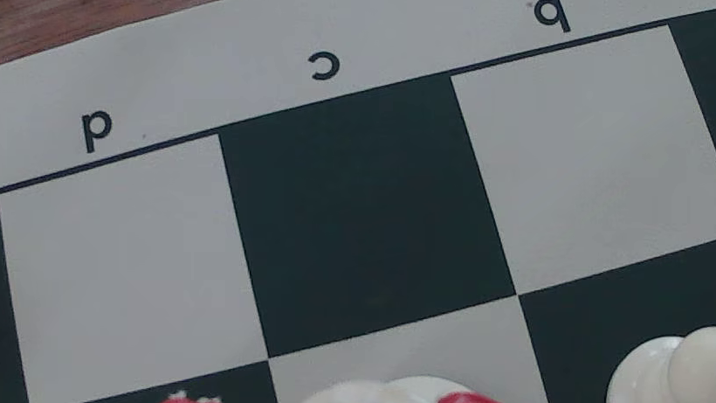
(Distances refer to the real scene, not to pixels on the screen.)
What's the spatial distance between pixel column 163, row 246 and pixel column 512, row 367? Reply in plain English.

Between pixel column 163, row 246 and pixel column 512, row 367, the distance is 55 mm.

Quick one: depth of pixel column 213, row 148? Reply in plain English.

Pixel column 213, row 148 lies at roughly 166 mm from the camera.

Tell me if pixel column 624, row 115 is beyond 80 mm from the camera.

yes

